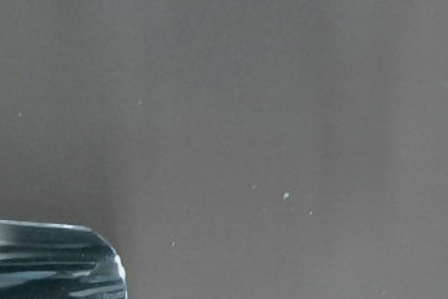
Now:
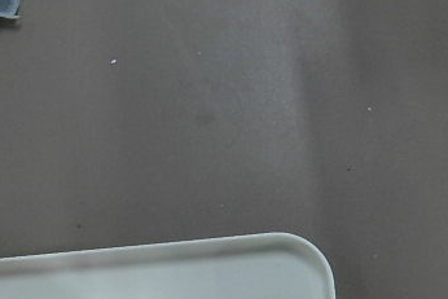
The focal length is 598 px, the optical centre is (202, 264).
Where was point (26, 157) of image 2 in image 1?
out of view
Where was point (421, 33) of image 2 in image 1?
out of view
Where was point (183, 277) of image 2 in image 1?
out of view
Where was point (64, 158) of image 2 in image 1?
out of view
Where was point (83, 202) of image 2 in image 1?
out of view
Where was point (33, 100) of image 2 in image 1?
out of view
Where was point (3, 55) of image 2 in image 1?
out of view
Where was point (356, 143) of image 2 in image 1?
out of view
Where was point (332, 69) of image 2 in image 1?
out of view
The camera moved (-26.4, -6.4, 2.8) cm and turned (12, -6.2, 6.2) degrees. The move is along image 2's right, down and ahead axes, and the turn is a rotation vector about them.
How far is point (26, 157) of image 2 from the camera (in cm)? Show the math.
Same point in image 1: out of view, so can't triangulate
Depth by eye ≈ 42.3 cm
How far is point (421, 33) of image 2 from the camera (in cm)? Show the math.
Same point in image 1: out of view, so can't triangulate
Depth by eye ≈ 39.8 cm
